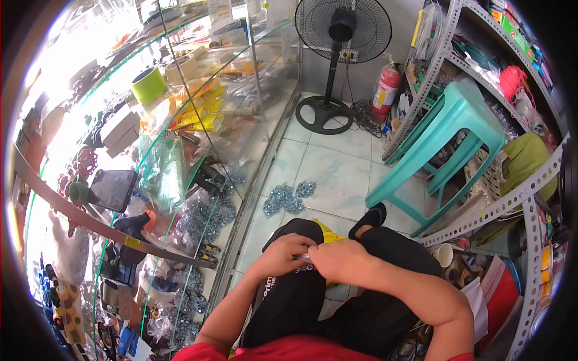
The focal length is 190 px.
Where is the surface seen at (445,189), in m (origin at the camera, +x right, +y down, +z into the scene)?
(0.963, 0.041, 0.888)

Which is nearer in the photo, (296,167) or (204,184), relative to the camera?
(204,184)

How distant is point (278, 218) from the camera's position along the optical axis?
0.873 meters

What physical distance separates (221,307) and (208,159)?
482 mm

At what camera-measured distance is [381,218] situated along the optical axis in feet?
2.771

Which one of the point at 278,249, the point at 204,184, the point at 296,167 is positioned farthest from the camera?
the point at 296,167

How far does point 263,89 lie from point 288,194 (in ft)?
1.759

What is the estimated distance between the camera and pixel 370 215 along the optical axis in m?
0.836

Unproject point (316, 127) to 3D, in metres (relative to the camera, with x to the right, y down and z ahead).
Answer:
(0.144, -0.373, 1.182)

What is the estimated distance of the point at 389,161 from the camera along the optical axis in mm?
1026

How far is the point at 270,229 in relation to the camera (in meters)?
0.840

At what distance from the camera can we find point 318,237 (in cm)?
50.2

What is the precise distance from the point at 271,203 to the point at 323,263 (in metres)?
0.600

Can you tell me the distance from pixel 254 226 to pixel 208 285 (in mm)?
364

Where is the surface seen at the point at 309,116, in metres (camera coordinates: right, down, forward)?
(0.107, -0.465, 1.222)

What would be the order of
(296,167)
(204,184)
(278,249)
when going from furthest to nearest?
(296,167) > (204,184) > (278,249)

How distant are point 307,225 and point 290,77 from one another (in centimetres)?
96.8

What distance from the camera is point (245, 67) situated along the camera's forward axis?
66.6cm

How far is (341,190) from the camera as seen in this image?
0.971 metres

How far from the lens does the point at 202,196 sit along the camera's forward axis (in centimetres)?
64.4

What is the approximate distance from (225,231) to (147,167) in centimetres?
41.2
